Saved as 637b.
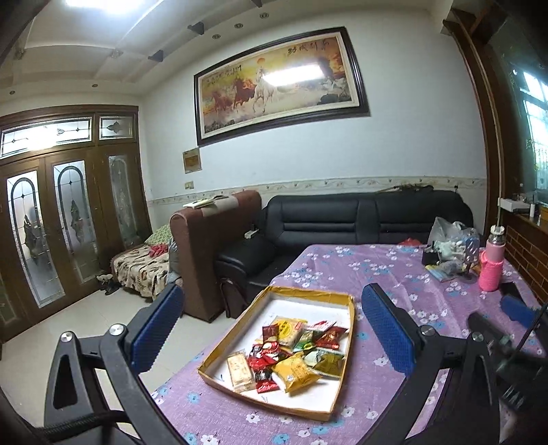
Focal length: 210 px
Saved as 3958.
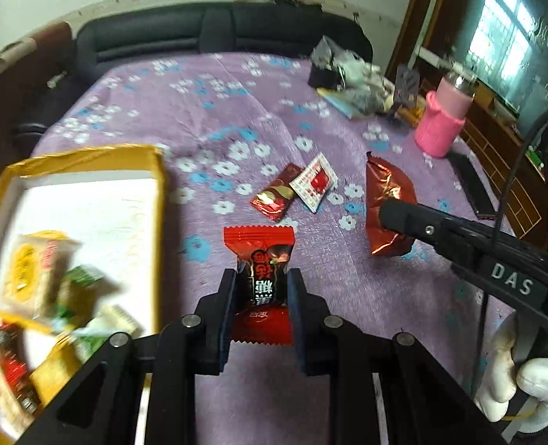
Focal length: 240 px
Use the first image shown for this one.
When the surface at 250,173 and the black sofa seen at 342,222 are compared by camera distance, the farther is the surface at 250,173.
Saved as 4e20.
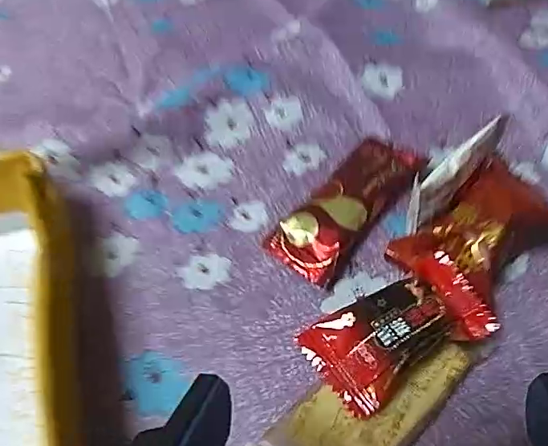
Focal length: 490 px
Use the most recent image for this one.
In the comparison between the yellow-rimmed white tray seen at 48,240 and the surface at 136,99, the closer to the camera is the yellow-rimmed white tray seen at 48,240.
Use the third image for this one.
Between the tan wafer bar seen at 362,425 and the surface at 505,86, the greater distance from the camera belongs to the surface at 505,86.
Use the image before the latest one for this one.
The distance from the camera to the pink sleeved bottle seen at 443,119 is 1 ft.
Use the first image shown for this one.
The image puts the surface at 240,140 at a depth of 7 ft.
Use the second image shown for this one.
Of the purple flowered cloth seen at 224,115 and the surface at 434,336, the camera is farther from the purple flowered cloth seen at 224,115.
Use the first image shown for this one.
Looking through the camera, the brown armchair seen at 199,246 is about 5 ft away.
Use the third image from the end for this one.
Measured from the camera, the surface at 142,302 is 6 ft away.
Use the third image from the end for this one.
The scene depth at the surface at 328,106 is 5 ft.
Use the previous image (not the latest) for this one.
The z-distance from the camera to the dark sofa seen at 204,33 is 3 ft.
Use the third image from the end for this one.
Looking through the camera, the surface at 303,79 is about 5 ft away.
